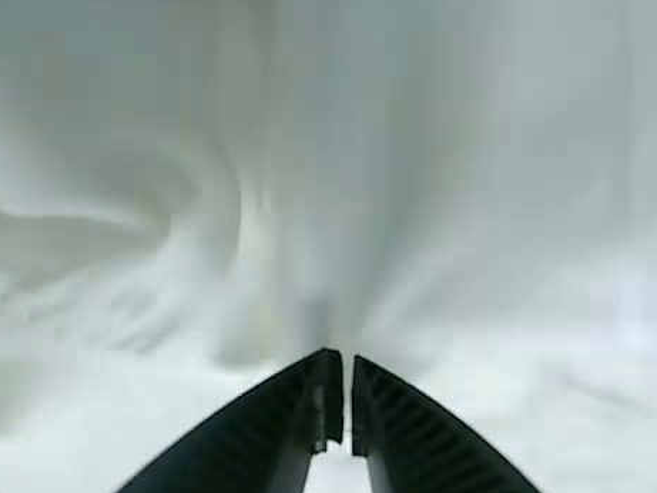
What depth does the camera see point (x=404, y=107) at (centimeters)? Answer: 12.3 cm
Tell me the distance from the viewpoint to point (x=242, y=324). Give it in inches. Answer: 6.5 in
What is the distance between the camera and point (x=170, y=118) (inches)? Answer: 5.5 in
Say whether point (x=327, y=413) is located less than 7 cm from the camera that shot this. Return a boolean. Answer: false
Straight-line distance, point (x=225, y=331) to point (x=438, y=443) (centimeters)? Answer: 7.9 cm
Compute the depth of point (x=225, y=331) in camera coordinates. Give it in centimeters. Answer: 16.8 cm
